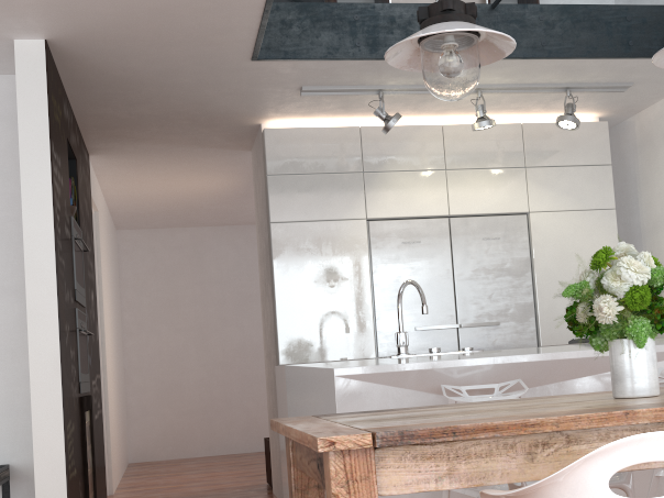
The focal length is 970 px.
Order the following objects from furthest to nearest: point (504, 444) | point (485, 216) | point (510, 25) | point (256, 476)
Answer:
point (256, 476) > point (485, 216) > point (510, 25) > point (504, 444)

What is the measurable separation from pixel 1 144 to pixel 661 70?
378 cm

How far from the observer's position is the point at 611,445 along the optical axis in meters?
1.86

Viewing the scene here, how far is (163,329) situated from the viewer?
1062 cm

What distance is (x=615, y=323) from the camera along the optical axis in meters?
2.73

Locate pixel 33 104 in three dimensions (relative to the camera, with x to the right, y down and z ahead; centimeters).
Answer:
(-139, -67, 465)

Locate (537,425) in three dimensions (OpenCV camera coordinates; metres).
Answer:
(0.46, 0.40, 2.17)

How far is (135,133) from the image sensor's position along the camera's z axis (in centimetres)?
656

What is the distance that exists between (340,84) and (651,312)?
10.9 feet

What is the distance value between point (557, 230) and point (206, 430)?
17.5ft

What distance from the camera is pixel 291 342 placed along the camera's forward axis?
6.22 metres

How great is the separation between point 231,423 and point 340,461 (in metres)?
8.67

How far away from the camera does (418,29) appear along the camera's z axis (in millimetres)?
5318

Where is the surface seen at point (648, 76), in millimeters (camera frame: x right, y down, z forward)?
(1933, -1055, 5937)

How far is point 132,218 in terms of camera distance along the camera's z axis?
9959mm

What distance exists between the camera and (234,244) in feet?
35.7

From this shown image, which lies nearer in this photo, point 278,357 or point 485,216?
point 278,357

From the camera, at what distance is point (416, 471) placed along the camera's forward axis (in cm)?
217

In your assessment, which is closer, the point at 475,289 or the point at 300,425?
the point at 300,425

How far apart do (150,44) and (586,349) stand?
2.58 m

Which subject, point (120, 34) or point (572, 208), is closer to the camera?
point (120, 34)

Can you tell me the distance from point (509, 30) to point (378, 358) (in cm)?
199

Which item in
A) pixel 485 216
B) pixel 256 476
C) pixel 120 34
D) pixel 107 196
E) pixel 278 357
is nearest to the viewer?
pixel 120 34
